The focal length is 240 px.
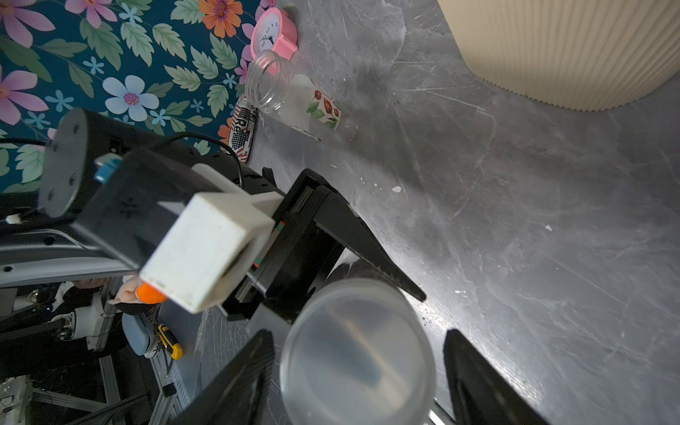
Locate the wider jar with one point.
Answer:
(272,88)

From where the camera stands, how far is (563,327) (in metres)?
0.234

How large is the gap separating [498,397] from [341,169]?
36.5 centimetres

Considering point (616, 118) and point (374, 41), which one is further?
point (374, 41)

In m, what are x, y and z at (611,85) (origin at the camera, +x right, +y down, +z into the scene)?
(0.208, -0.091, 0.190)

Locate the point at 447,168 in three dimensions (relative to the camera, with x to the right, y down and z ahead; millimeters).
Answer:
(125, -47, 311)

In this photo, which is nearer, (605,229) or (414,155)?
(605,229)

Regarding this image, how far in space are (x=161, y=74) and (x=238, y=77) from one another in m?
0.171

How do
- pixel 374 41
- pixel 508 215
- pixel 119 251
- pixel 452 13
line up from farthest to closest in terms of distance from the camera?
pixel 374 41 → pixel 508 215 → pixel 452 13 → pixel 119 251

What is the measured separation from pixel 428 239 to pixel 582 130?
0.617 ft

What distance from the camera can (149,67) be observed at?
50.5 centimetres

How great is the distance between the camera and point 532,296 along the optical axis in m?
0.249

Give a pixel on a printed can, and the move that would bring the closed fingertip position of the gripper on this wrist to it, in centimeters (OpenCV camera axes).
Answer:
[243,128], offset (-23.9, -21.5, 43.2)

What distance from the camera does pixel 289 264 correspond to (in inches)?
5.93

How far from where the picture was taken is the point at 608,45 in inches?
5.99

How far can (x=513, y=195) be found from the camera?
0.267 m

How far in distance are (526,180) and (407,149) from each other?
0.484ft

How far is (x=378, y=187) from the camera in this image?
14.29 inches

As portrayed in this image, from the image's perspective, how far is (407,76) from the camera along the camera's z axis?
0.355 metres
